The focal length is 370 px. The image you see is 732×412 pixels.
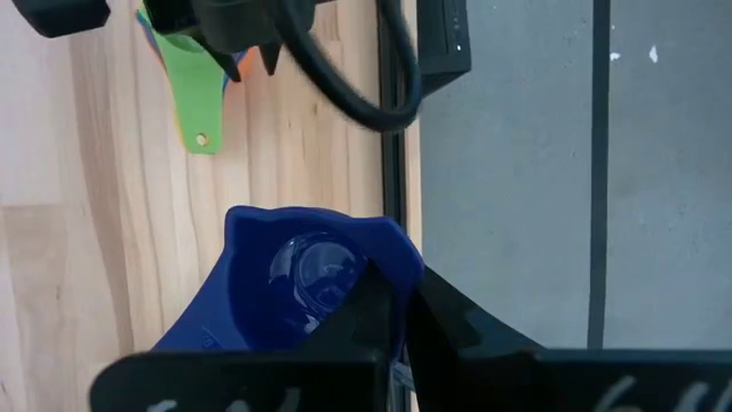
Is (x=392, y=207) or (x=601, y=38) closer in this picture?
(x=392, y=207)

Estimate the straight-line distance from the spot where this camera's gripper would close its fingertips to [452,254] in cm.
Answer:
122.8

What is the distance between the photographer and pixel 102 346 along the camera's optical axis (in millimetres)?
346

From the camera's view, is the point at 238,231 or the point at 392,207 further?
the point at 392,207

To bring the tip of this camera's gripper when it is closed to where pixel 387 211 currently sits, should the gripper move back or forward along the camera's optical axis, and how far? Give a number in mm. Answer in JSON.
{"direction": "forward", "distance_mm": 270}

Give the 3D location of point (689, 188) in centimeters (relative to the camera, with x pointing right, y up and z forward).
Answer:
(129.3, 7.9, 145.4)

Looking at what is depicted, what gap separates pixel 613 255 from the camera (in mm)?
1414

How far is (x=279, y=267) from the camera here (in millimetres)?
114

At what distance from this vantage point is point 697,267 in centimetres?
149.4

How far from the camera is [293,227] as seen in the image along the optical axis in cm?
10.7

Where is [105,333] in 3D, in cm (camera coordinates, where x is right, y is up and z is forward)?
(-24.1, -11.8, 34.6)

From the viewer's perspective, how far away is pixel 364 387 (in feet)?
0.118

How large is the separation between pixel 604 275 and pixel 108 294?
5.226 feet

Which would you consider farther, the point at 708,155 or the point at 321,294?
the point at 708,155

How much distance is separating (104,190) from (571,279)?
1.495m

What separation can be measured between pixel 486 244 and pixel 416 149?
3.353 ft

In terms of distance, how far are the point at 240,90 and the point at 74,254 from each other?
21.2 centimetres

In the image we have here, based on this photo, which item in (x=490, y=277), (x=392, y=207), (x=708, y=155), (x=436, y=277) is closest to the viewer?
(x=436, y=277)

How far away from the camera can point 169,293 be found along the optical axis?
0.354m

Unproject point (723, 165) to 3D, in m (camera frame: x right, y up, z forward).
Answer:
(1.447, 0.171, 1.475)

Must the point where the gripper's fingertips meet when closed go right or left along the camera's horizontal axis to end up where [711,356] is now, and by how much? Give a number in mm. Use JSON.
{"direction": "right", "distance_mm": 23}

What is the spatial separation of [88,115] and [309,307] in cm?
33.1

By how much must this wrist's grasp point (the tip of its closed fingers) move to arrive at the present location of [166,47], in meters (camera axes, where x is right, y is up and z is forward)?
(-0.150, 0.133, 0.153)

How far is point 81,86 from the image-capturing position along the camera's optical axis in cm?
32.4

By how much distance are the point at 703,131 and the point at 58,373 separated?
2.015 meters

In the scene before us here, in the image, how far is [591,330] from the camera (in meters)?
1.425

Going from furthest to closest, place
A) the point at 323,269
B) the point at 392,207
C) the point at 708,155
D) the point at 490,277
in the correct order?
the point at 708,155
the point at 490,277
the point at 392,207
the point at 323,269
